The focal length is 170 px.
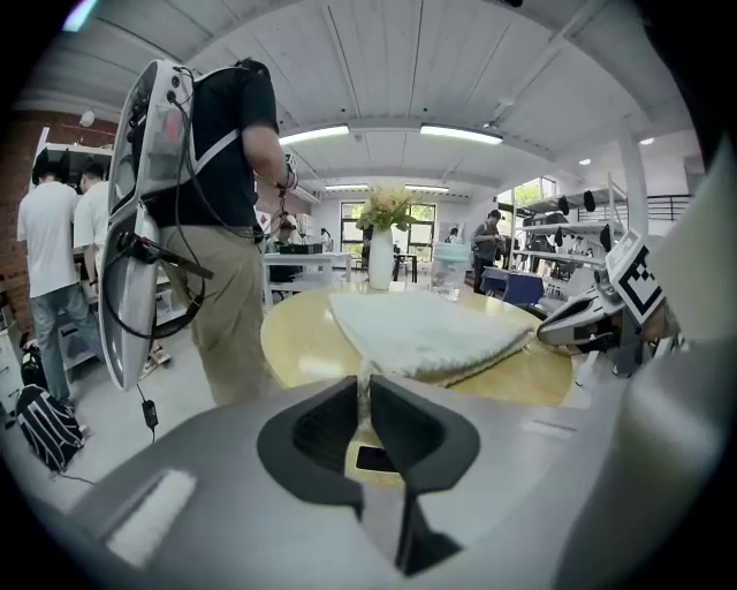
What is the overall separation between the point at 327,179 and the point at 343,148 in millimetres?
1360

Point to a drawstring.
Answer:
(364,372)

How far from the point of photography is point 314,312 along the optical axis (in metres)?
0.32

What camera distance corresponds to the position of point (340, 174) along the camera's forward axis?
4.12 m

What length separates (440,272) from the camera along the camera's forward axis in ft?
1.40

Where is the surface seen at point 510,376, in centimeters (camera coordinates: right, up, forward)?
(16.2, -9.4, 14.8)

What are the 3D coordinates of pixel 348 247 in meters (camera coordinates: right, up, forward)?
(-0.512, 1.393, 5.346)

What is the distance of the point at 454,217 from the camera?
17.038 ft

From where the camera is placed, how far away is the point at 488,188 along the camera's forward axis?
3.83 meters

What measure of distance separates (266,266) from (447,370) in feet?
4.38

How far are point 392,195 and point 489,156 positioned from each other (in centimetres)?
416.0

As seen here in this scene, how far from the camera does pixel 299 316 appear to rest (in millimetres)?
304

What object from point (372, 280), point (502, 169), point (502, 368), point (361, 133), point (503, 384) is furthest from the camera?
point (502, 169)

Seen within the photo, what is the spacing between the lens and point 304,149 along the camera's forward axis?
9.771 ft

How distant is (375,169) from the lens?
13.088ft

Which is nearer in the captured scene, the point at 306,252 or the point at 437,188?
the point at 306,252

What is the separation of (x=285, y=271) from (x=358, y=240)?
416.1 cm

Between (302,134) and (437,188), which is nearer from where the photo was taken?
(302,134)
